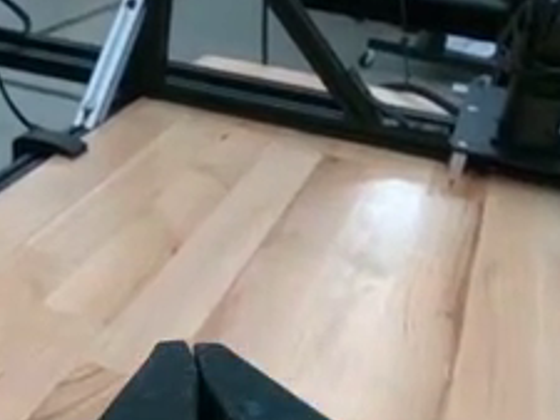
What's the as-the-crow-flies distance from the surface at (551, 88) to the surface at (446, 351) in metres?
0.320 m
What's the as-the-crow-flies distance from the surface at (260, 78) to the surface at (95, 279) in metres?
0.397 m
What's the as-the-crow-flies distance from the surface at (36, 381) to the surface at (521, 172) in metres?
0.500 m
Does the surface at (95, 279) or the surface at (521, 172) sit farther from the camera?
the surface at (521, 172)
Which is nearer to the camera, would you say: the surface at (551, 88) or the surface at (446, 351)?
the surface at (446, 351)
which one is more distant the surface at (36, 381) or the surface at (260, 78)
the surface at (260, 78)
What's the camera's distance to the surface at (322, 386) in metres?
0.436 m
